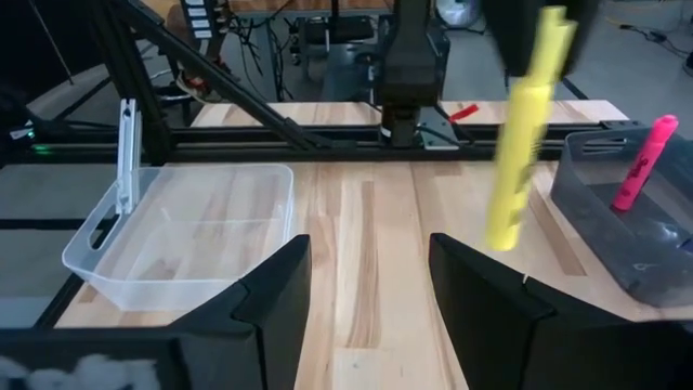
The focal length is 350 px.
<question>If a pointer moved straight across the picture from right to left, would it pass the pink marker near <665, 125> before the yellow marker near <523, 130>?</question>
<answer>yes</answer>
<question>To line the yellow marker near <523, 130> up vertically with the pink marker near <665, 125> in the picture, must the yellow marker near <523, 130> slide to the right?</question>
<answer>yes</answer>
